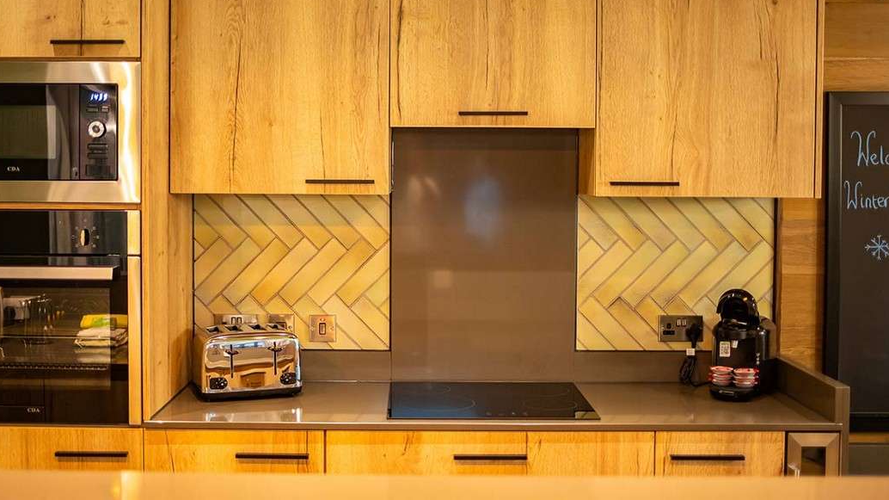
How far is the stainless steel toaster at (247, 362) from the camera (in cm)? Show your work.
Edge pixels: (193, 360), (301, 360)
True span ≈ 34.9 cm
Apparent span = 301 − 193 = 108 px
Focal length ≈ 900 px
Distance = focal length × true span ÷ apparent span = 900 × 34.9 ÷ 108 = 290.8 cm
